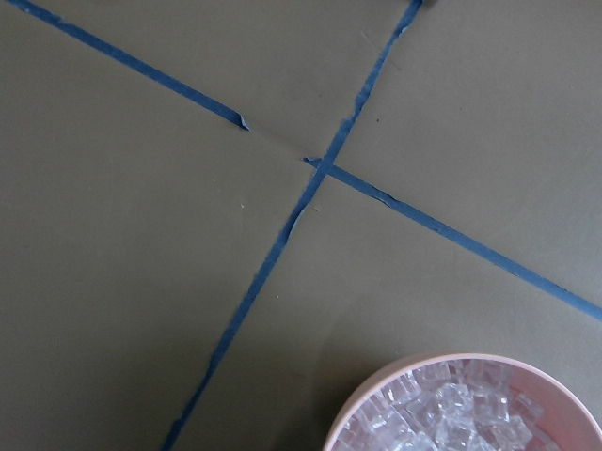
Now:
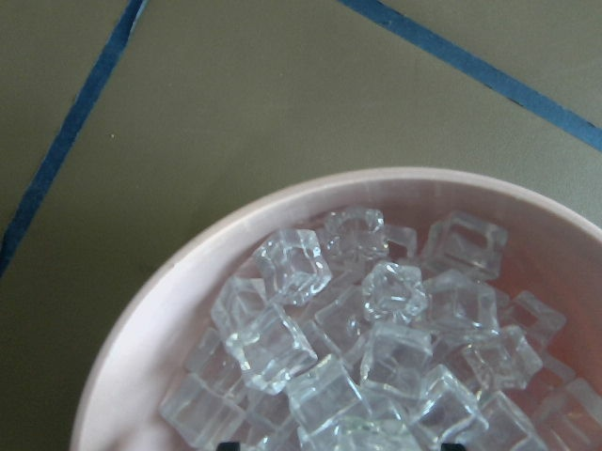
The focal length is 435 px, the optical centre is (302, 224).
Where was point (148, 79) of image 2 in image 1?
[298, 263]
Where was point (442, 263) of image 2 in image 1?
[479, 384]
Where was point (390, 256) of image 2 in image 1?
[451, 379]
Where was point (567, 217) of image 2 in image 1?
[540, 375]
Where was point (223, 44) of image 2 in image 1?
[342, 243]
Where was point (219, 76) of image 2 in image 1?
[340, 261]
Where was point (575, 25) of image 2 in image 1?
[545, 229]
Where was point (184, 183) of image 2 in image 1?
[319, 324]
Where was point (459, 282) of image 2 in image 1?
[488, 394]
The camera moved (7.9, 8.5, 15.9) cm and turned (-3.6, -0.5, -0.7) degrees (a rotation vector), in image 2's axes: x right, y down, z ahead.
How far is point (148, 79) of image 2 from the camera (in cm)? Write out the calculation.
Match in image 1: (298, 263)
Lens distortion: small
With the camera's turn undone = (298, 263) rotated by (3.6, 0.5, 0.7) degrees = (301, 236)
Disparity in y = 236 - 79 = 157 px
Pixels from centre = 236 - 224 = 12 px
Depth = (focal length · move down - pixels from centre · move ahead) / disparity = (435 · 8.5 - 12 · 15.9) / 157 = (3697.5 - 190.8) / 157 = 3506.7 / 157 = 22.3 cm
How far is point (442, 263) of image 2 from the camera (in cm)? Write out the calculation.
Match in image 1: (479, 384)
Lens distortion: small
With the camera's turn undone = (479, 384) rotated by (3.6, 0.5, 0.7) degrees = (478, 356)
Disparity in y = 356 - 263 = 93 px
Pixels from centre = 356 - 224 = 132 px
Depth = (focal length · move down - pixels from centre · move ahead) / disparity = (435 · 8.5 - 132 · 15.9) / 93 = (3697.5 - 2098.8) / 93 = 1598.7 / 93 = 17.2 cm
